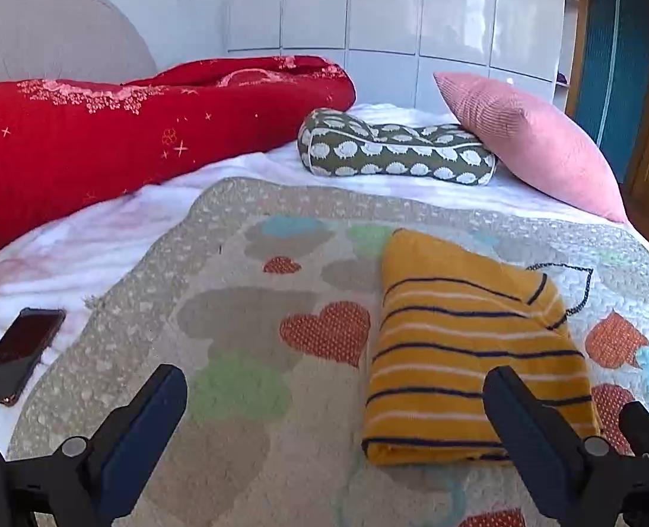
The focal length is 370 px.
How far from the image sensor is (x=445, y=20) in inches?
64.39

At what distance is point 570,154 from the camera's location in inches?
20.54

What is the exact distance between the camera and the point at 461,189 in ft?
2.24

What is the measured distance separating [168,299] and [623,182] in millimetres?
3531

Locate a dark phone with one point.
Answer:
(19, 354)

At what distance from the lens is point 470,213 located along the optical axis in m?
0.59

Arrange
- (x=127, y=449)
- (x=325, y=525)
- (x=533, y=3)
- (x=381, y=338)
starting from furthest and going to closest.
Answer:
(x=533, y=3), (x=381, y=338), (x=325, y=525), (x=127, y=449)

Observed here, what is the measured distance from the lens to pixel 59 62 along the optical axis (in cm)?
100.7

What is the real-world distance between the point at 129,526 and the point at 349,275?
355 mm

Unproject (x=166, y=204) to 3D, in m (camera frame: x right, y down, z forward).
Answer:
(-0.280, -0.103, 0.598)

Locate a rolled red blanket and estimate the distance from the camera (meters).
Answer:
(101, 143), 0.532 meters

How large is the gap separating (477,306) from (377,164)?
0.45m

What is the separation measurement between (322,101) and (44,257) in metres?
0.82

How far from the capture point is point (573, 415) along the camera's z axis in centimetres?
21.2

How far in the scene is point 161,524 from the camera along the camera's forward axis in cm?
18.6

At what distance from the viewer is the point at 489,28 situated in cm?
158.6

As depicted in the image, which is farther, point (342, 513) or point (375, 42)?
point (375, 42)

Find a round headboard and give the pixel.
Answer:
(6, 48)

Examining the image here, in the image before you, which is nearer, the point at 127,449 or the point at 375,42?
the point at 127,449

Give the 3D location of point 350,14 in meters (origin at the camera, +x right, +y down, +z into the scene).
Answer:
(0.142, -1.444, 1.757)
